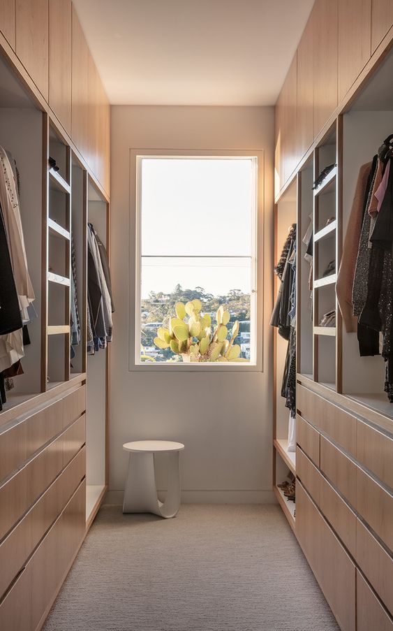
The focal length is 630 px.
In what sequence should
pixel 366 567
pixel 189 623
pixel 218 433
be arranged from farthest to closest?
pixel 218 433 > pixel 189 623 > pixel 366 567

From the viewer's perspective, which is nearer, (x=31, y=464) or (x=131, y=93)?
(x=31, y=464)

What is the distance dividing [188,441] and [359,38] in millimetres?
2979

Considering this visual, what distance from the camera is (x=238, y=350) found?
4.58 m

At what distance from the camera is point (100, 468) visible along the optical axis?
170 inches

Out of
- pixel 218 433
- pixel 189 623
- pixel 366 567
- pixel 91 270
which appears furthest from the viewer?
pixel 218 433

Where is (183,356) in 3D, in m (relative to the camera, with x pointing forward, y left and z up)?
(4.59, 0.10, -0.30)

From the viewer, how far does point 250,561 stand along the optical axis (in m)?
3.25

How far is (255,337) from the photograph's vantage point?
14.7ft

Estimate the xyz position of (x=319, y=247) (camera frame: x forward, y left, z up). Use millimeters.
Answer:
(3021, -591, 325)

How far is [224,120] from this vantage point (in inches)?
175

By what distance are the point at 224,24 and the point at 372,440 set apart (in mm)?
2301

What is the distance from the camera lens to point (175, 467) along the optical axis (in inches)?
161

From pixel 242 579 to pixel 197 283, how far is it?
2.22m

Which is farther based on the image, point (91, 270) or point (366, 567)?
point (91, 270)

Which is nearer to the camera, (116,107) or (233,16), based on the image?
(233,16)

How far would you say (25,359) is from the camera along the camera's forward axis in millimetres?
2475

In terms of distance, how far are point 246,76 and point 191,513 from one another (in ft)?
9.18

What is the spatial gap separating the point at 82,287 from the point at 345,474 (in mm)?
1784

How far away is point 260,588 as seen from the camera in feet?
9.52

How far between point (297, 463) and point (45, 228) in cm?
177

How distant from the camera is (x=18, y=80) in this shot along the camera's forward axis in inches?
82.7

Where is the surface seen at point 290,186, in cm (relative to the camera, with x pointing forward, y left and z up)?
(378, -57, 77)
